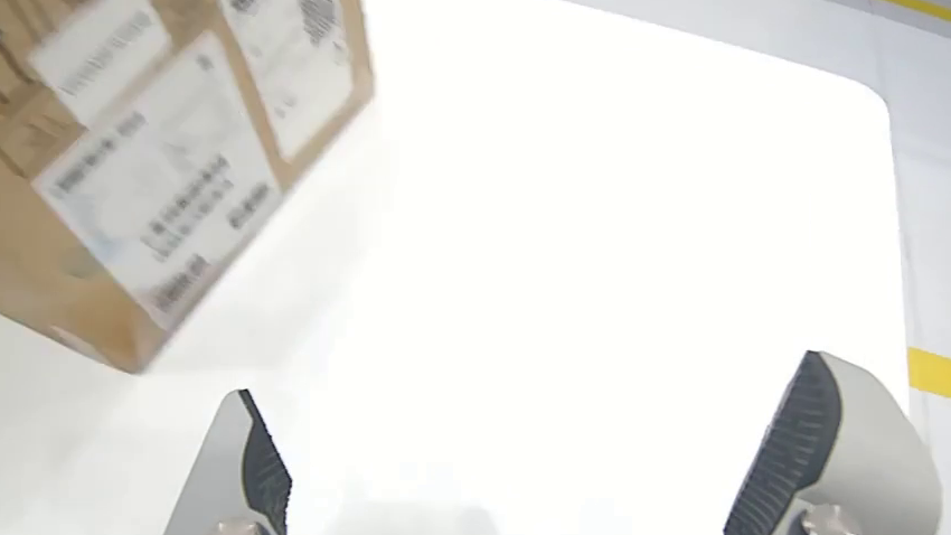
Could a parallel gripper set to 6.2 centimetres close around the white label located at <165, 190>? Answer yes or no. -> no
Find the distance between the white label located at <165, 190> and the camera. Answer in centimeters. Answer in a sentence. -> I'd estimate 22.7 centimetres.
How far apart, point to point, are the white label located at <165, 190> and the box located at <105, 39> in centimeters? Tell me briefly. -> Around 6.6 centimetres.
